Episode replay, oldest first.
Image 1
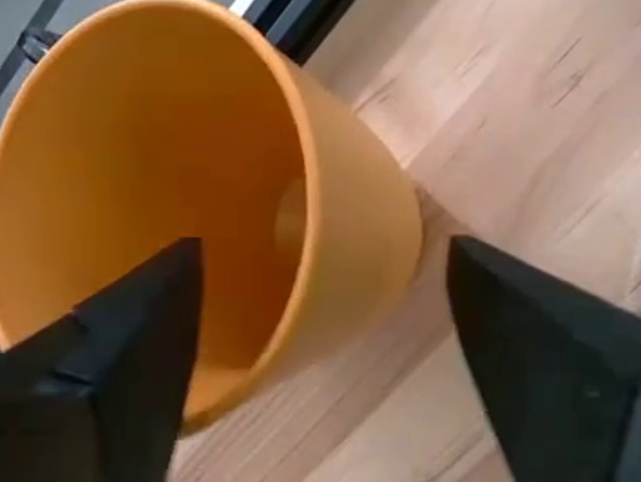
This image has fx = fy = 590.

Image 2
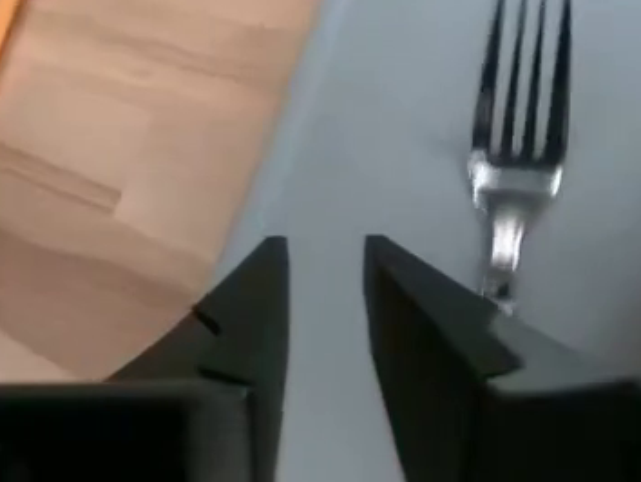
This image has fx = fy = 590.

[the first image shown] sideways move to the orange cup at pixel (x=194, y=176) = Left 1.3 inches.
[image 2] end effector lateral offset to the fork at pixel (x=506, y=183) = Right 2.2 inches.
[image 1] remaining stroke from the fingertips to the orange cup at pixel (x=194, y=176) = 2.1 inches.
